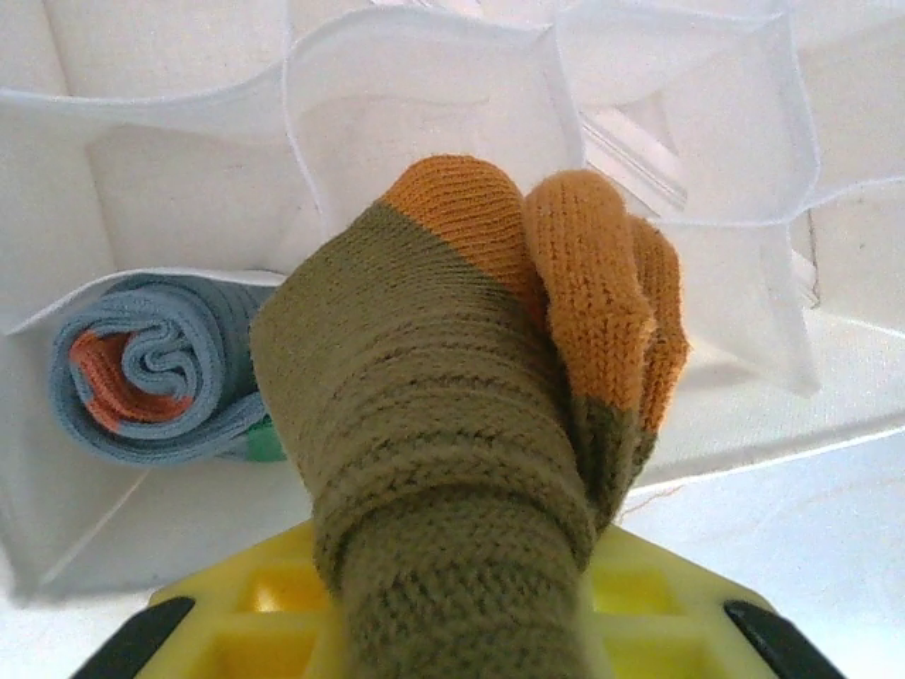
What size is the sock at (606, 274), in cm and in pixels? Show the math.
True size ≈ 4.5 cm
Edge pixels: (583, 170), (648, 456)
Size in the image = √((648 - 583)² + (456 - 170)²) = 293 px
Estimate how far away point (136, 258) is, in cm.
21.9
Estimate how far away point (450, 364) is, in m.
0.071
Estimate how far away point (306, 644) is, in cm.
5.7
